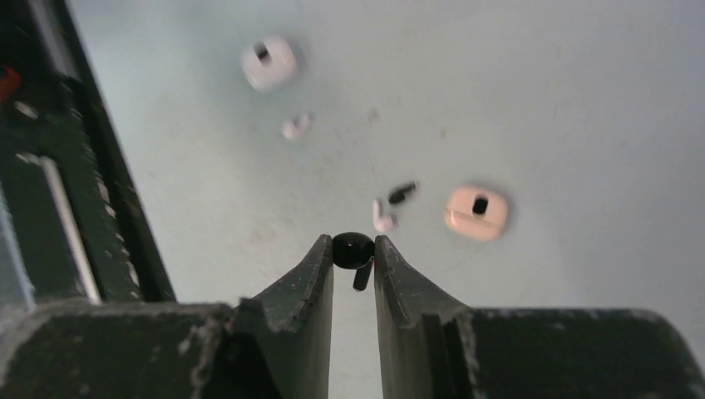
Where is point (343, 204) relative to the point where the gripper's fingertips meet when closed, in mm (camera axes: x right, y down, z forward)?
(-11, -13, 209)

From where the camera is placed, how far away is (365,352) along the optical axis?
343 mm

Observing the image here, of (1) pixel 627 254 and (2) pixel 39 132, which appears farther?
(2) pixel 39 132

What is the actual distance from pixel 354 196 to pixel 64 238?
32.6 centimetres

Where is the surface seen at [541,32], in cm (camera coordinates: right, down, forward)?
(18.3, -16.4, 34.8)

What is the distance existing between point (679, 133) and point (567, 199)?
117mm

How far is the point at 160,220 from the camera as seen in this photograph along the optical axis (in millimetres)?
382

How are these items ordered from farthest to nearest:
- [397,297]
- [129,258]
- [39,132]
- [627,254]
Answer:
[39,132], [129,258], [627,254], [397,297]

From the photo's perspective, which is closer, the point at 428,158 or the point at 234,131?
the point at 428,158

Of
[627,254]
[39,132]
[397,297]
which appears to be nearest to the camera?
[397,297]

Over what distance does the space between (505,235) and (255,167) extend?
257 millimetres

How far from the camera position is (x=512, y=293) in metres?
0.331

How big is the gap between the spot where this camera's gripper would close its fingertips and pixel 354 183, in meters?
0.212

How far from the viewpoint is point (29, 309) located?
0.389m

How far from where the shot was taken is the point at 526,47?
1.143 ft

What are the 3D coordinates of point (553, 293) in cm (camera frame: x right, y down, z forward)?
(18.2, 8.6, 32.6)

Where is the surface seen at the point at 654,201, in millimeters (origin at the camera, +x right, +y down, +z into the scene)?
(272, 2, 322)

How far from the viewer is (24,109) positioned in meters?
0.411

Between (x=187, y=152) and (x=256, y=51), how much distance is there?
0.427 feet

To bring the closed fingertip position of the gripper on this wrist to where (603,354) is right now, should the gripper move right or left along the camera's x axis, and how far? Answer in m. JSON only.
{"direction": "right", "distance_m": 0.023}

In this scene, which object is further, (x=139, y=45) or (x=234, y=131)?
(x=139, y=45)

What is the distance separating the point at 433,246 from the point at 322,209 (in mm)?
115

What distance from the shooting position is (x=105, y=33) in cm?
41.2

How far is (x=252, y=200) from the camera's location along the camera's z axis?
0.371 m

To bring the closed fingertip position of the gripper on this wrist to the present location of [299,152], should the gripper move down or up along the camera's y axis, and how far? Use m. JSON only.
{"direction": "up", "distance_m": 0.067}

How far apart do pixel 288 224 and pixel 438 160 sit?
16.3 cm

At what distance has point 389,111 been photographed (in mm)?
360
